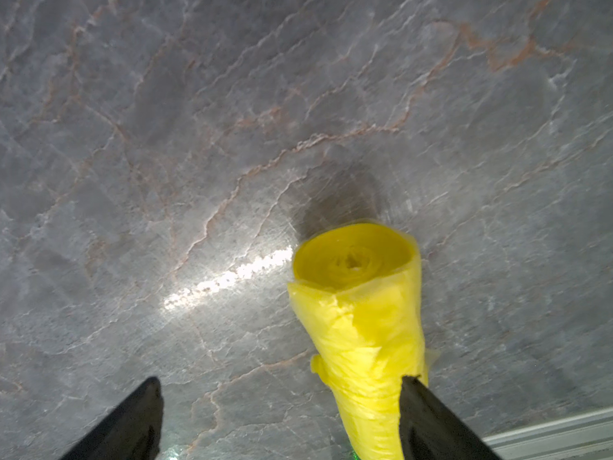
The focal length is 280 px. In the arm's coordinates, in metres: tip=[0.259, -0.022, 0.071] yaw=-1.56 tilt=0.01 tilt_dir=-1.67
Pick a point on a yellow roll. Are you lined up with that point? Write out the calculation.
Yellow roll: pixel (372, 339)
Spot straight below the gripper: (278, 284)
Offset right in the image ≈ 0.034 m
Offset up in the image ≈ 0.014 m, after correcting for the viewing angle (in raw pixels, the point is below the landing spot)
Image right, in the arm's axes = (cos(yaw), sin(yaw)) = (cos(-1.56), sin(-1.56)) = (0.011, -1.000)
Image up, in the arm's axes = (-sin(yaw), cos(yaw)) = (1.000, 0.011)
Move = offset right × image right + offset up × image up = 0.034 × (0.011, -1.000) + 0.014 × (1.000, 0.011) = (0.014, -0.034) m
New position = tip + move = (0.259, -0.022) + (0.014, -0.034) = (0.273, -0.056) m
Distance to move = √(0.014² + (-0.034)²) = 0.037 m
Lined up (within 0.02 m)? 0.037 ≥ 0.02, so no
